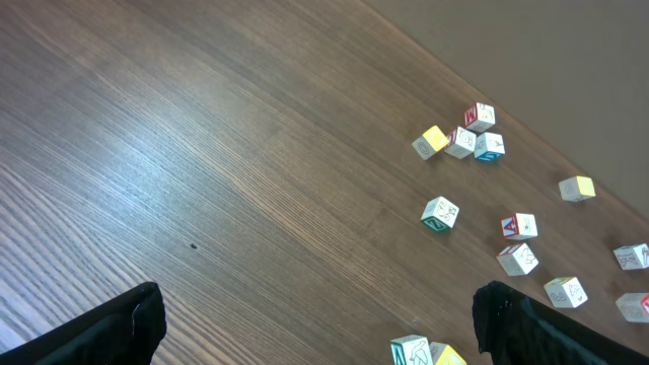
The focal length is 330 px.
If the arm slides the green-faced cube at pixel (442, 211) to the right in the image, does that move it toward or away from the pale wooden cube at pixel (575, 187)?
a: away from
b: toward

b

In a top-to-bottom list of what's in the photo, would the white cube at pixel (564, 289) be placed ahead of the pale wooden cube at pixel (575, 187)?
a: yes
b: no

b

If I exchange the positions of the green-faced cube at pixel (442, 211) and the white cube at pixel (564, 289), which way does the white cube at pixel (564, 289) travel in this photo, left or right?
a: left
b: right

a

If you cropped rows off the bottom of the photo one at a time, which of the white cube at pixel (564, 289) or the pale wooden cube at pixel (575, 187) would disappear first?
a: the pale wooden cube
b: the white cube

b

